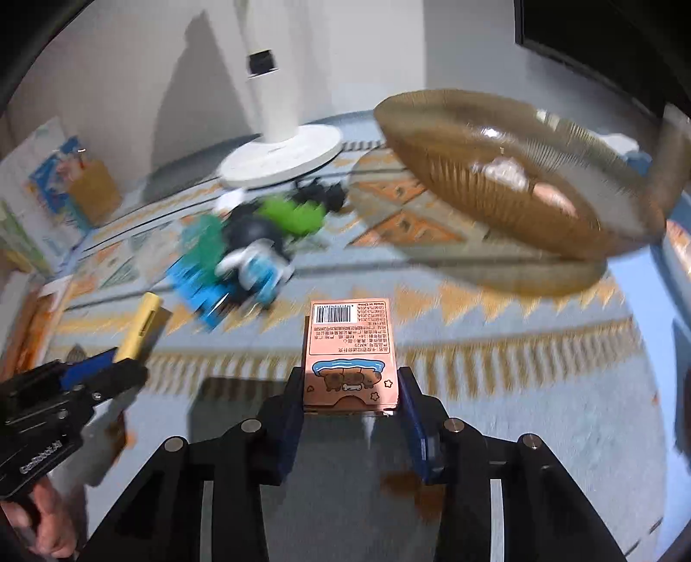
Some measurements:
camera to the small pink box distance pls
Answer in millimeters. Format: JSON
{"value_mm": 117}

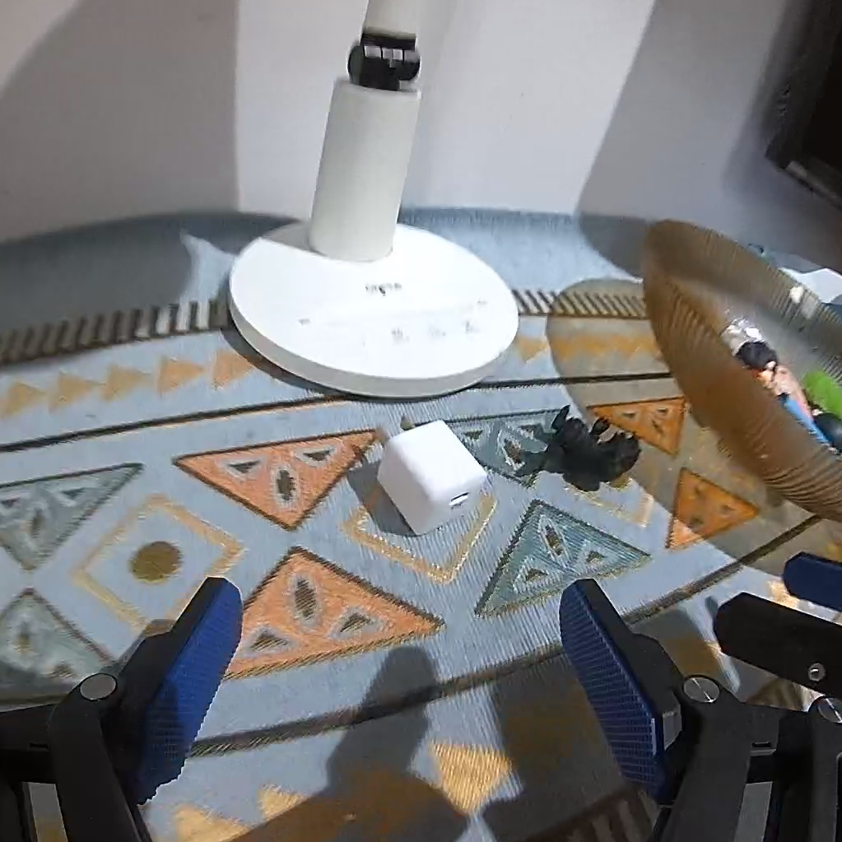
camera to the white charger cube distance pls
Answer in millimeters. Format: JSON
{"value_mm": 171}

